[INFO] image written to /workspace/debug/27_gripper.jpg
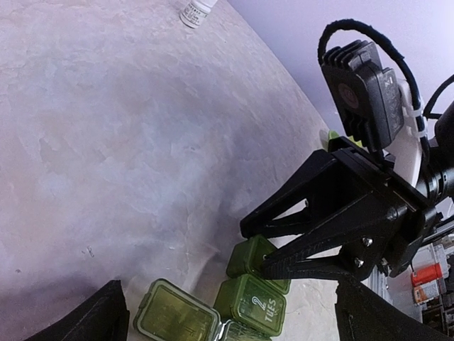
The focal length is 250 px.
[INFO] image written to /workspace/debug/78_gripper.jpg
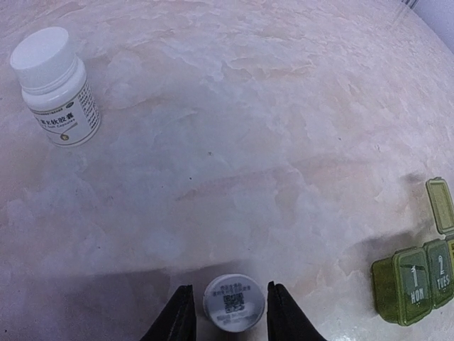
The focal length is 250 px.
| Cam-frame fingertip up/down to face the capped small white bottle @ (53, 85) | Up. |
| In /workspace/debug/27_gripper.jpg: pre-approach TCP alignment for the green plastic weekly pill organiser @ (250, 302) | Right: 11mm and down: 31mm. |
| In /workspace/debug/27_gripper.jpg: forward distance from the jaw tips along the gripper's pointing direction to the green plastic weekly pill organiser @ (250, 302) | 17mm. |
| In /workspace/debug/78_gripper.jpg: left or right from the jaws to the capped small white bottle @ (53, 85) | Left. |
